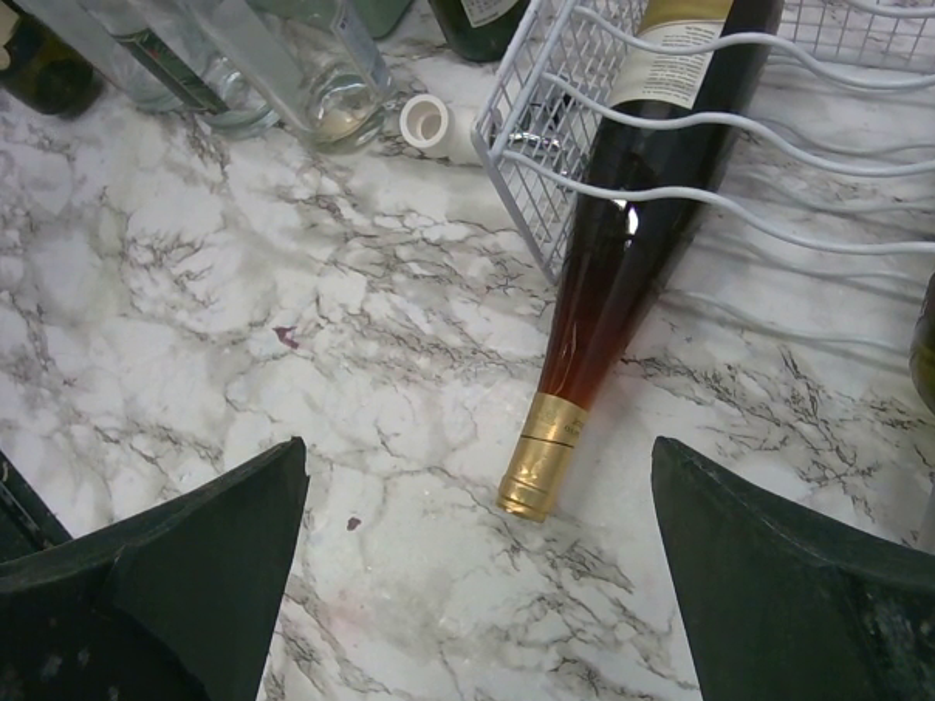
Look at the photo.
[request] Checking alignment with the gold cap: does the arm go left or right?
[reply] right
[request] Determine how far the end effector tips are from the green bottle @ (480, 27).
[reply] about 37.8 centimetres
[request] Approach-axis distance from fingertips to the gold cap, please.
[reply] about 9.8 centimetres
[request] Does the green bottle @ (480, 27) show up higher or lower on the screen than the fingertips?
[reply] higher
